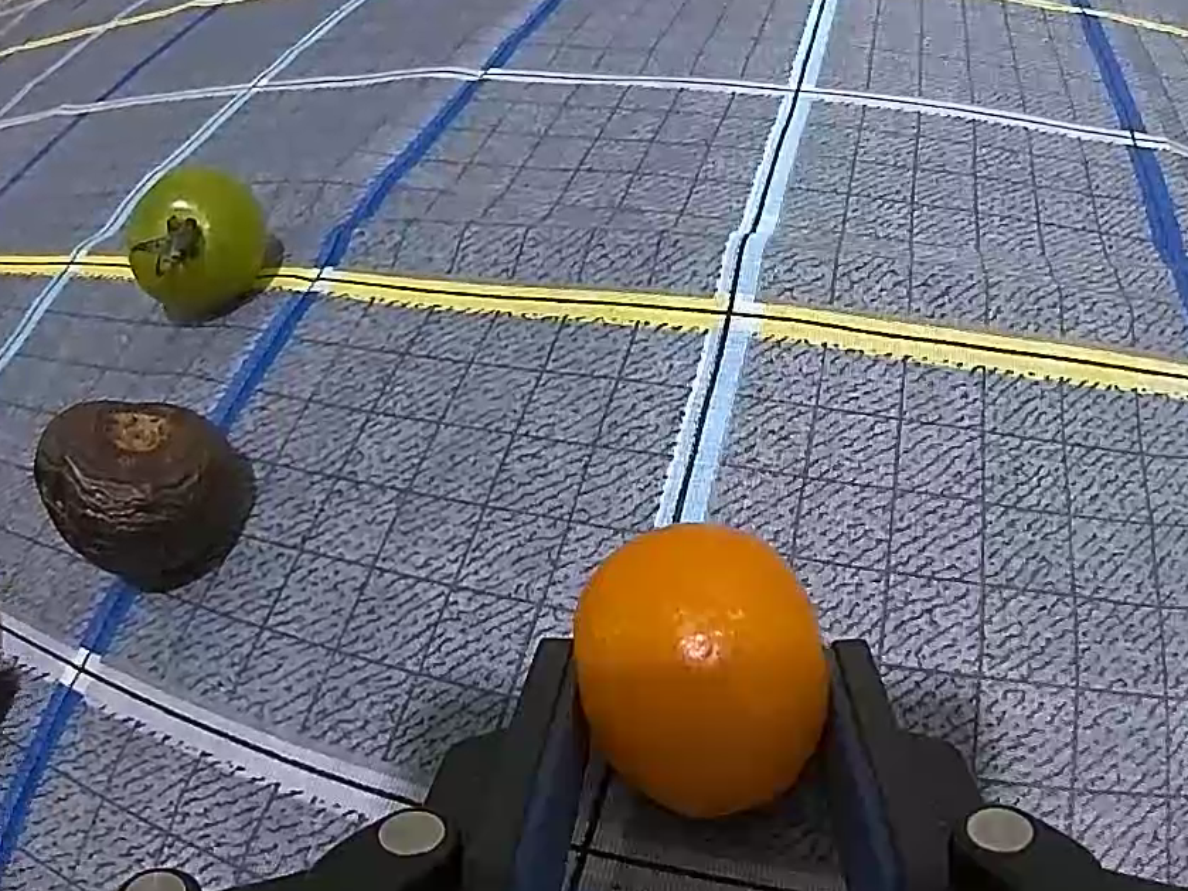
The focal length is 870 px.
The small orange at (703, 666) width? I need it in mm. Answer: 31
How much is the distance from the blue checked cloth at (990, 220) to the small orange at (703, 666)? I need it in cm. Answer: 15
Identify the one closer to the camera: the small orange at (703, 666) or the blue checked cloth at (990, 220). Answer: small orange
